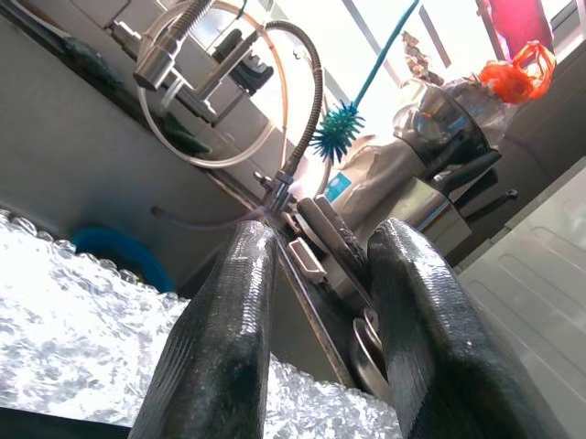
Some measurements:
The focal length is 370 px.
> Say which is more distant from the camera: pixel (330, 414) or pixel (84, 219).
Pixel (84, 219).
> Say which is more distant from the camera: pixel (213, 27) or pixel (443, 279).
Pixel (213, 27).
> Say which is more distant from the camera: pixel (149, 121) or pixel (460, 33).
Pixel (460, 33).
